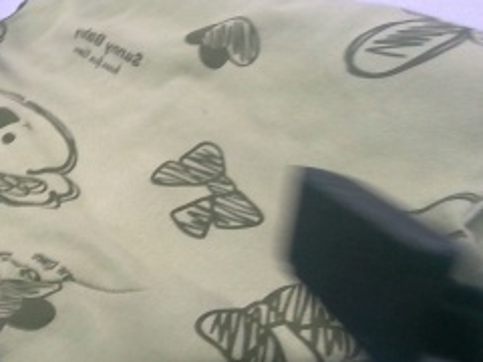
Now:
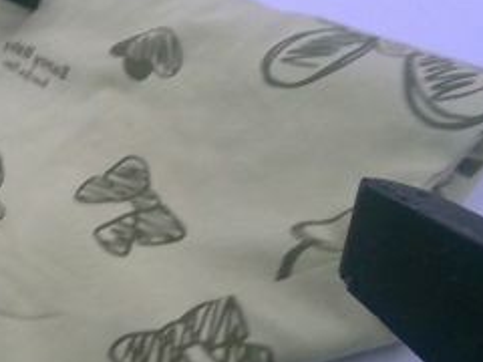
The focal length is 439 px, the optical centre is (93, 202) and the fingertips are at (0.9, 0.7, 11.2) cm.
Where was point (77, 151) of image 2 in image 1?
[151, 136]
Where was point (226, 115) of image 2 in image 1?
[305, 104]
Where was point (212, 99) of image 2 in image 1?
[291, 88]
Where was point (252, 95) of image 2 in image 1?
[334, 85]
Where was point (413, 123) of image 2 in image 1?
out of view
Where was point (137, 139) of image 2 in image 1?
[213, 126]
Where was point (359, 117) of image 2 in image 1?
[451, 108]
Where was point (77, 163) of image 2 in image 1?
[152, 148]
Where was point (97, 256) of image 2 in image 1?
[175, 236]
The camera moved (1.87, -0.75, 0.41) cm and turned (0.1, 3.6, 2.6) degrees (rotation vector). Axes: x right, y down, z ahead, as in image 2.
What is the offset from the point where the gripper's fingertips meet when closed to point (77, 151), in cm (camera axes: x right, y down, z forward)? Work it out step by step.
Match in image 1: (151, 136)
Lens distortion: small
With the camera's turn undone = (151, 136) rotated by (-0.1, -3.6, -2.6) degrees = (120, 135)
Shift in x = 120 - 77 = 43 px
Pixels from centre = 120 - 93 = 27 px
Depth = (focal length × move right - pixels from centre × move ahead) / shift = (439 × 1.87 - 27 × 0.41) / 43 = (820.93 - 11.07) / 43 = 809.86 / 43 = 18.8 cm
Right of the camera = (x - centre x) × depth / focal length = (77 - 93) × 18.8 / 439 = -0.7 cm
Down from the camera = (y - centre y) × depth / focal length = (151 - 202) × 18.8 / 439 = -2.2 cm
Offset = (right, down, depth) - fingertips = (-0.7, -2.2, 18.8) - (0.9, 0.7, 11.2) = (-1.6, -2.9, 7.6) cm
Would the fingertips close on that exact spot? no
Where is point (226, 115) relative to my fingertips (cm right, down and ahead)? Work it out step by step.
Match in image 1: (305, 104)
Lens distortion: small
With the camera's turn undone = (305, 104) rotated by (-0.1, -3.6, -2.6) degrees = (267, 99)
Shift in x = 267 - 226 = 41 px
Pixels from centre = 267 - 93 = 174 px
Depth = (focal length × move right - pixels from centre × move ahead) / shift = (439 × 1.87 - 174 × 0.41) / 41 = (820.93 - 71.34) / 41 = 749.59 / 41 = 18.3 cm
Right of the camera = (x - centre x) × depth / focal length = (226 - 93) × 18.3 / 439 = 5.5 cm
Down from the camera = (y - centre y) × depth / focal length = (115 - 202) × 18.3 / 439 = -3.6 cm
Offset = (right, down, depth) - fingertips = (5.5, -3.6, 18.3) - (0.9, 0.7, 11.2) = (4.6, -4.3, 7.1) cm
Would the fingertips close on that exact spot? no
